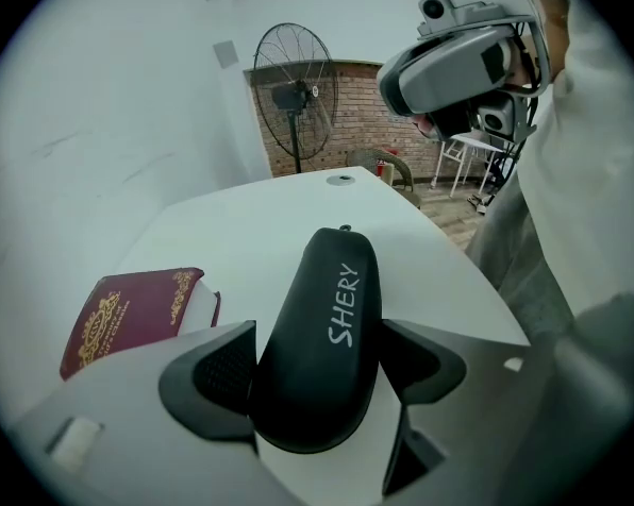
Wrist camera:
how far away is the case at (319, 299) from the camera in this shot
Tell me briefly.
It's roughly 10.1 centimetres from the lens.
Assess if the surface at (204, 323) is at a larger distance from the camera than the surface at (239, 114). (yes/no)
no
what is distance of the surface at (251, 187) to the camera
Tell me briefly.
I'd say 35.7 centimetres.
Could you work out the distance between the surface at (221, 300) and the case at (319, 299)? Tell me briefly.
roughly 11.5 centimetres
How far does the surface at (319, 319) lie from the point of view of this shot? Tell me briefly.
Looks like 9.4 centimetres.
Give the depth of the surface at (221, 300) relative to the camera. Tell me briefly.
I'd say 15.1 centimetres.
